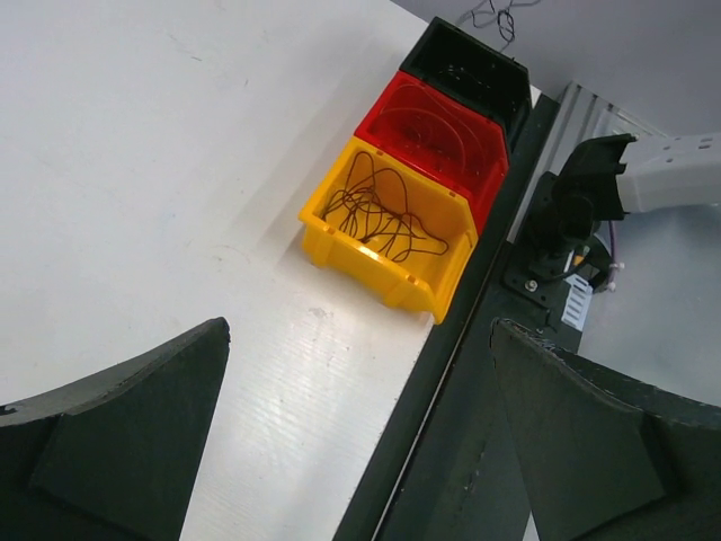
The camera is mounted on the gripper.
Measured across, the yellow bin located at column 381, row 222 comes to 12.8 cm.
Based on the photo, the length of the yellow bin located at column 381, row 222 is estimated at 18.1 cm.
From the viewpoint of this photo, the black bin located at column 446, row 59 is 58.9 cm away.
